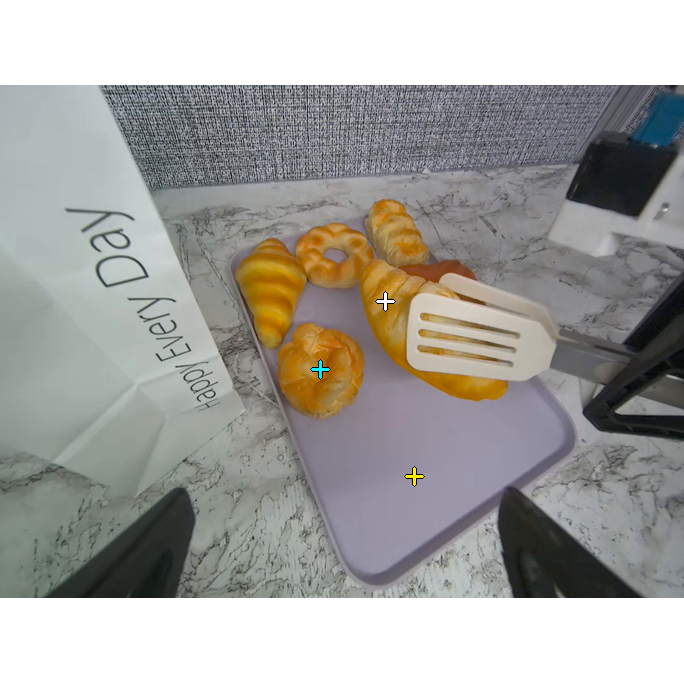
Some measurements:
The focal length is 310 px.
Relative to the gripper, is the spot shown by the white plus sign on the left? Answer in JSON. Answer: {"result": false}
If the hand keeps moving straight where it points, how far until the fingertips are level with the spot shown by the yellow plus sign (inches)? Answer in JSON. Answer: {"result_in": 5.5}
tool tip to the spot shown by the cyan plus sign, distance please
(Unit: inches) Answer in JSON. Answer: {"result_in": 7.8}
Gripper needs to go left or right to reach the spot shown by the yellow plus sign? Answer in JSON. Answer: {"result": "right"}
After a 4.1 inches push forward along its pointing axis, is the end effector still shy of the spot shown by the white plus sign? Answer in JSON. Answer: {"result": true}
